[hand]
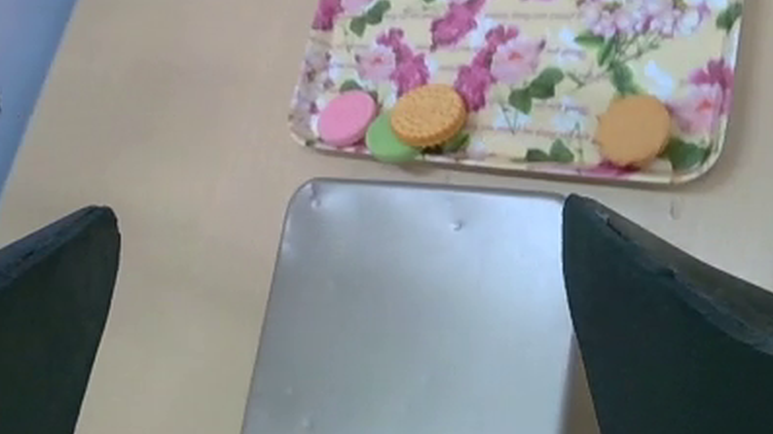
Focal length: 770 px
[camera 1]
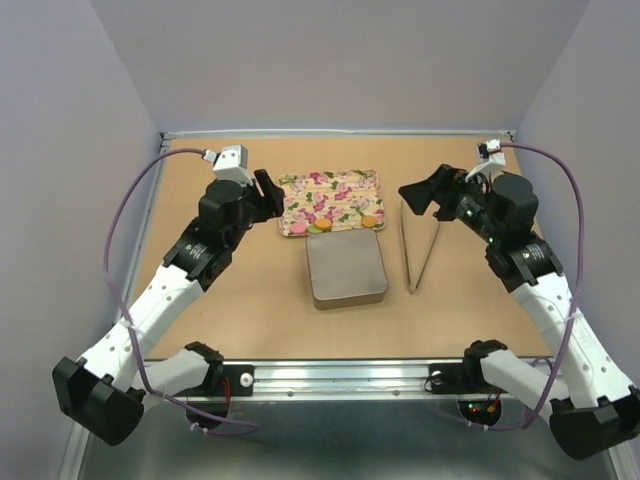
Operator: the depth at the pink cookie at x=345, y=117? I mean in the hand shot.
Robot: Approximately 20.6 inches
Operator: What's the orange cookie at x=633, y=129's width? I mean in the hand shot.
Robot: Approximately 1.5 inches
